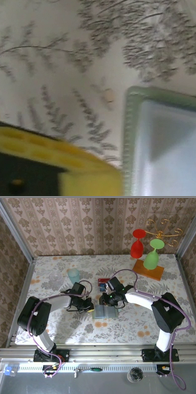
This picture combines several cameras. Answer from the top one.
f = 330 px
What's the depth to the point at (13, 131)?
15.6 centimeters
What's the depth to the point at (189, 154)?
14.6 centimeters
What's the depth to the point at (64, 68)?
20.3 centimeters
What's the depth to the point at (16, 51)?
23.5 centimeters
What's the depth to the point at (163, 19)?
14.9 centimeters
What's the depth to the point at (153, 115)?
15.8 centimeters
